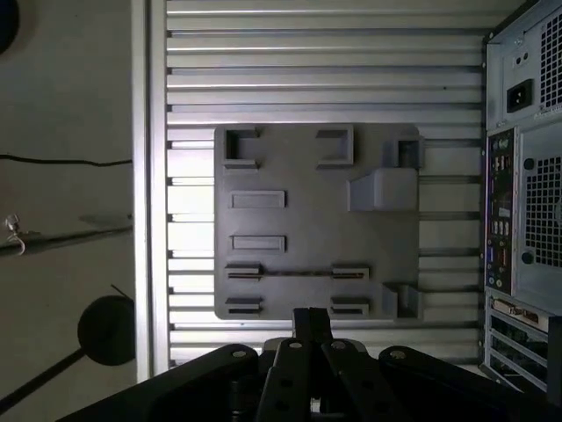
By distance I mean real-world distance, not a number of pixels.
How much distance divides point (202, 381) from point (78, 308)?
131.9 cm

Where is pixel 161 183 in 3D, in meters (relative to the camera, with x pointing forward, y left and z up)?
(0.375, 0.130, 0.034)

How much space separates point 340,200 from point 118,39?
1.166 m

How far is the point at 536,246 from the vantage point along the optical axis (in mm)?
288

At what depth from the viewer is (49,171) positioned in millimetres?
1178

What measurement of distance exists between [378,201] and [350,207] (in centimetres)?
12.7

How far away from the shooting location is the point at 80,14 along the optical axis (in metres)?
1.163

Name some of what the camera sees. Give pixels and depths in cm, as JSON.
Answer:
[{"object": "ribbed metal table", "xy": [306, 69], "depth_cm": 37.1}, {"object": "grey plastic tray", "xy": [299, 219], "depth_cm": 36.6}]

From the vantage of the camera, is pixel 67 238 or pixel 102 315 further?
pixel 102 315

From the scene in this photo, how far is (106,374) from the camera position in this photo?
47.34 inches

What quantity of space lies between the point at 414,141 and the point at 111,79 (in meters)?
1.161

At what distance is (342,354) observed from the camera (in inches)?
4.30

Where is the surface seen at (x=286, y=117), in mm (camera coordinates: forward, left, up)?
(372, -6, 104)

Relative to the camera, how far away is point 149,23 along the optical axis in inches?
14.75

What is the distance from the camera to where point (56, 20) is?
116.2 cm

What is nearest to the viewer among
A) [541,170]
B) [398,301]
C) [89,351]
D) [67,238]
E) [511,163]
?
[541,170]

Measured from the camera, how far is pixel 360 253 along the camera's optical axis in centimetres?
36.8
